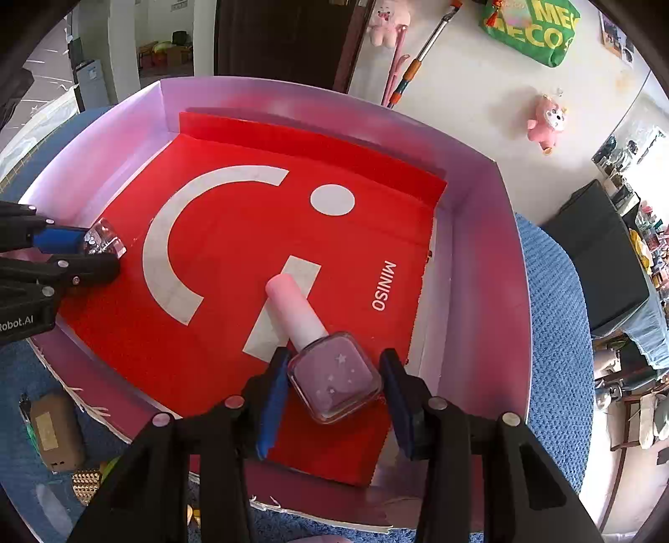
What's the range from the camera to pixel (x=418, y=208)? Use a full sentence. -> Pixel (x=418, y=208) is at a depth of 189 mm.
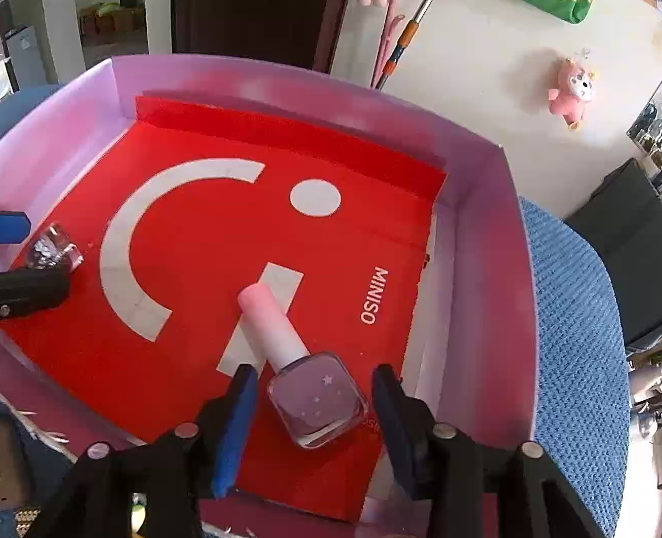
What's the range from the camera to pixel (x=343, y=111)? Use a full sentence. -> Pixel (x=343, y=111) is at a depth of 186 mm.
